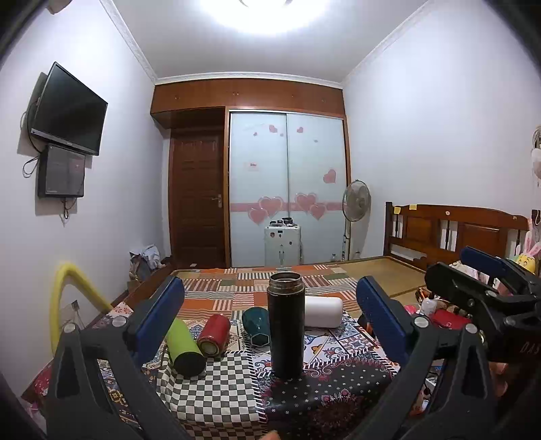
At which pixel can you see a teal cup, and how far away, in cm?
(257, 327), 42.1 cm

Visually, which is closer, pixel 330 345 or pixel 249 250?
pixel 330 345

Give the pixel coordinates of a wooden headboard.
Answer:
(453,234)

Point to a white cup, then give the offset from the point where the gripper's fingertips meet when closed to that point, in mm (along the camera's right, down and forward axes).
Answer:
(323, 311), offset (130, 196, 335)

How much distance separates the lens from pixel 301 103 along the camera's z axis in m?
2.359

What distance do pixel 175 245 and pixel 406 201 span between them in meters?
2.991

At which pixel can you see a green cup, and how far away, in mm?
[184, 349], 309 mm

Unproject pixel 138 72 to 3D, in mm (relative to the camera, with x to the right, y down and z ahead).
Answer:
(-1459, -1610, 1515)

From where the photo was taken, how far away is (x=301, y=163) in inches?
95.81

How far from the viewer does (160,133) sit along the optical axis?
2.534 meters

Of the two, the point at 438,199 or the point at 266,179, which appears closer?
the point at 438,199

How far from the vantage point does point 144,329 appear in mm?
67

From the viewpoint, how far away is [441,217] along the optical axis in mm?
1114

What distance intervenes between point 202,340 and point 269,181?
2.159 metres

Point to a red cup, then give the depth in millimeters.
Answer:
(214, 335), 382 millimeters

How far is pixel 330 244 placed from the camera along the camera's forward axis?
8.307 feet

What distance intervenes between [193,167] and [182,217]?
2.493 feet

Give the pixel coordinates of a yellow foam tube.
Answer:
(57, 293)

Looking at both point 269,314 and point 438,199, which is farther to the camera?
point 438,199

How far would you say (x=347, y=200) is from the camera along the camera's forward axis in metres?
1.955

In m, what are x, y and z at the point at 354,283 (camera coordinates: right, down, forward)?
(0.542, 0.418, 1.219)

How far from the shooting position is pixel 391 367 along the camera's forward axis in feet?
0.928

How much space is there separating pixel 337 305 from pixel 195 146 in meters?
2.972
